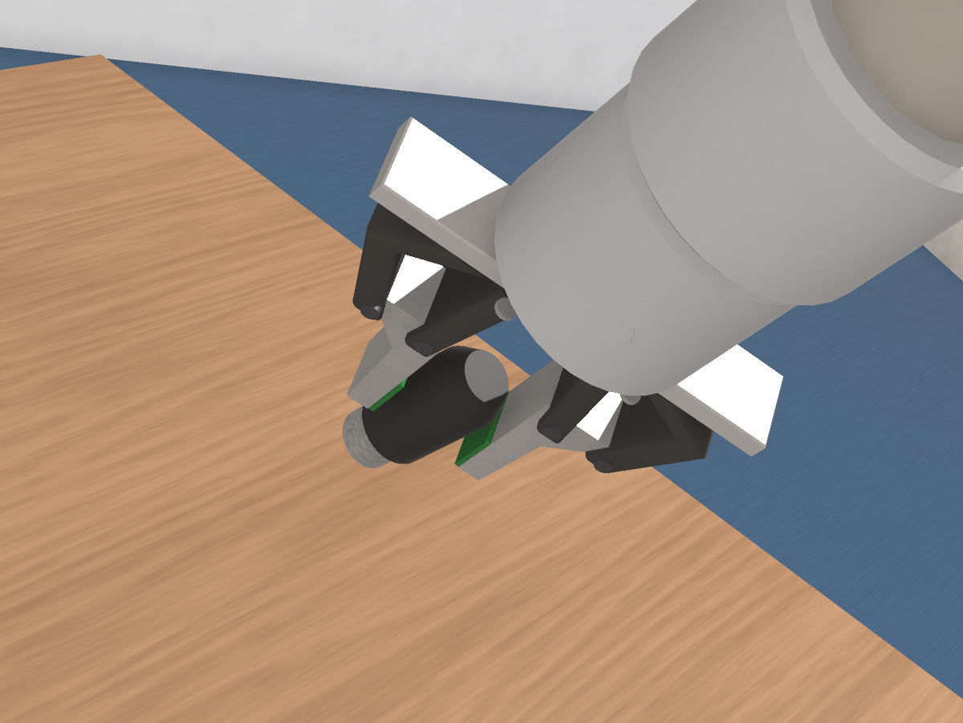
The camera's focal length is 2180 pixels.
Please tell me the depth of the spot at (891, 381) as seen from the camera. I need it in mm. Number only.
2942

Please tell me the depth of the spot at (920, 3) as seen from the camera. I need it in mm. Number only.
372

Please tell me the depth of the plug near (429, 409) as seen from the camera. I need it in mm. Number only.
517

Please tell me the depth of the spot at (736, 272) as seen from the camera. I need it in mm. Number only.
417

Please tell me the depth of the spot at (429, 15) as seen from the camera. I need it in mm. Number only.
3000

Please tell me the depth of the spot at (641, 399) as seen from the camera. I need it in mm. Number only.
514

